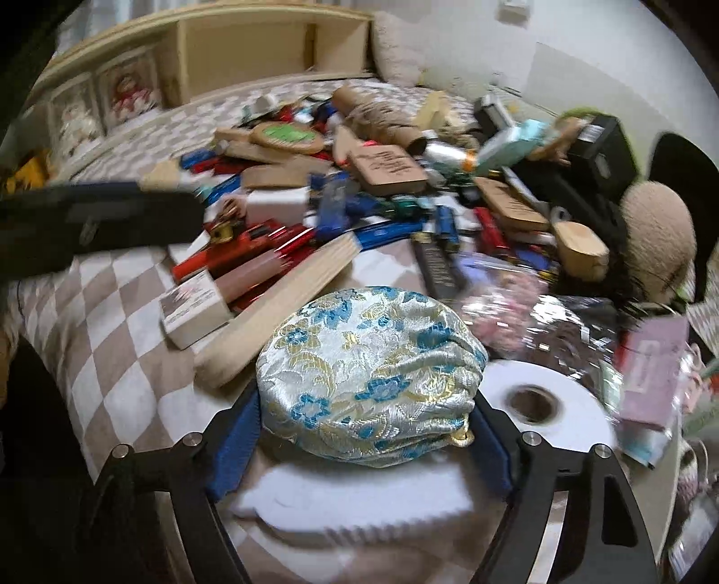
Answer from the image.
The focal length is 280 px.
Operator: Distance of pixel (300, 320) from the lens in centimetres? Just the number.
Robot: 11.2
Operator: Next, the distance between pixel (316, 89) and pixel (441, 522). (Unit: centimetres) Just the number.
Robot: 85.9
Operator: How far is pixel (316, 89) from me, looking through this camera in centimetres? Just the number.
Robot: 57.7
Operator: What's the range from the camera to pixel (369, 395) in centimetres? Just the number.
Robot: 8.8
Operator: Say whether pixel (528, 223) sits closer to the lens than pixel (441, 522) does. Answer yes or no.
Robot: no
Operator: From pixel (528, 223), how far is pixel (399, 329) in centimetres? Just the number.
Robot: 17.4
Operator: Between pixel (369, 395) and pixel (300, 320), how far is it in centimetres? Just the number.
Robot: 4.4
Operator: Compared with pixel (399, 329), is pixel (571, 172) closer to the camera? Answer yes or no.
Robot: no
